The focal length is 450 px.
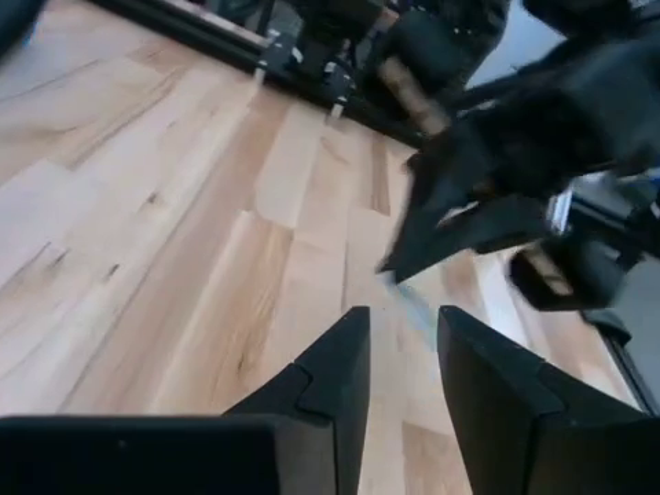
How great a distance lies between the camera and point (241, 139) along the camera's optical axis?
1.432 feet

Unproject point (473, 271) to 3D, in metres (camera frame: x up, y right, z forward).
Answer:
(-0.023, 0.137, 0.415)

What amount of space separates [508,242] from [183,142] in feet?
0.94

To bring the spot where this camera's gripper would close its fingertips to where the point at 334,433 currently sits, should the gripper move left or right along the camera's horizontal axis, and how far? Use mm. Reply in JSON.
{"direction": "left", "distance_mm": 18}

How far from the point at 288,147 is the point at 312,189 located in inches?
2.79

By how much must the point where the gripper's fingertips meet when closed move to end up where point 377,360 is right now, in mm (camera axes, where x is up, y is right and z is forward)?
(-52, 12, 173)

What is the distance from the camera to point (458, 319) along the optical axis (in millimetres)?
95

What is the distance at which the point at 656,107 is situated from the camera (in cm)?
18.0

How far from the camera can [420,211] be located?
0.22 m

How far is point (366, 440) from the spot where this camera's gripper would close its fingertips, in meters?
0.15

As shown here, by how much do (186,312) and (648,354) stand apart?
2454 millimetres

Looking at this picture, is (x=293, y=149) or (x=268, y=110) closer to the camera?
(x=293, y=149)

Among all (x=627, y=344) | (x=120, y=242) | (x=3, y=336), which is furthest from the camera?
(x=627, y=344)

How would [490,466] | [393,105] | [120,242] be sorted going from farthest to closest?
[120,242] > [393,105] > [490,466]

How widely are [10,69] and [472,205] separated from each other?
0.38m

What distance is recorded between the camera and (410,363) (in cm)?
29.0

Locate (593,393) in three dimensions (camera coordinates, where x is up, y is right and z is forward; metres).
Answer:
(-0.021, 0.038, 0.061)

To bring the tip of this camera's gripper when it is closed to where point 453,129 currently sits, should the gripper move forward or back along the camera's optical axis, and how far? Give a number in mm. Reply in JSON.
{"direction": "forward", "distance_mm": 110}

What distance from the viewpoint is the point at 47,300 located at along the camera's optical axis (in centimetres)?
23.1

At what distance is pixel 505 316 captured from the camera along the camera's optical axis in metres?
0.38

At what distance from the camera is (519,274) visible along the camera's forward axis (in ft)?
0.88

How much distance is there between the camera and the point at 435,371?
11.54 inches

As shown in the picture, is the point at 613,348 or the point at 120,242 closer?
the point at 120,242

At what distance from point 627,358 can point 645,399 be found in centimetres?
5.1

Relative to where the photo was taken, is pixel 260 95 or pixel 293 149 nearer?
pixel 293 149

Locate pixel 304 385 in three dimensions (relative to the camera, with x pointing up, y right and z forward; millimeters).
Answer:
(-21, -4, 66)

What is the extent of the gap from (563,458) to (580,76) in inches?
7.07
